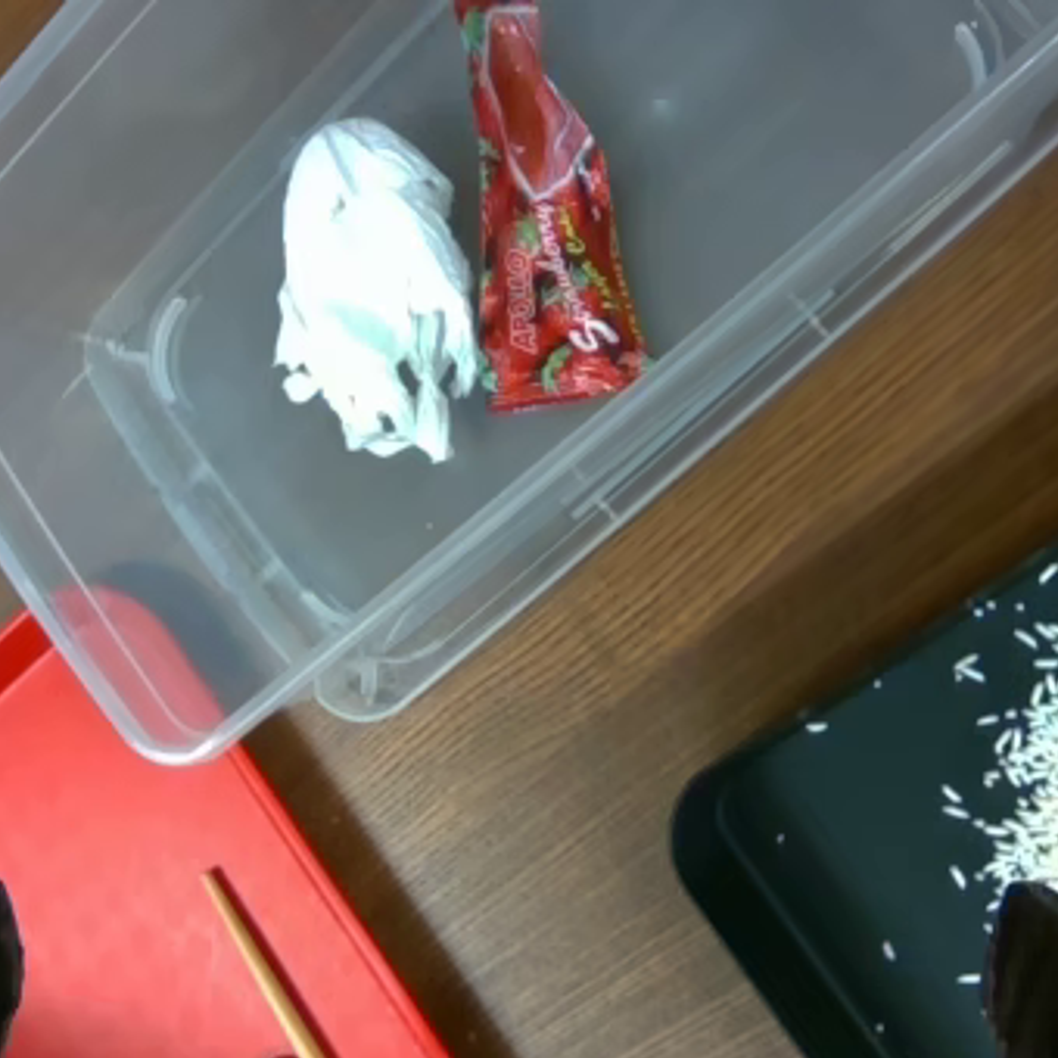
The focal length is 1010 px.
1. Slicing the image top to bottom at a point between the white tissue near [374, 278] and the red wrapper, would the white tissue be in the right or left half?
left
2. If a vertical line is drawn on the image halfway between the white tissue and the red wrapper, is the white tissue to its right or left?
left
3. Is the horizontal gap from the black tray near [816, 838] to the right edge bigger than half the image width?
no
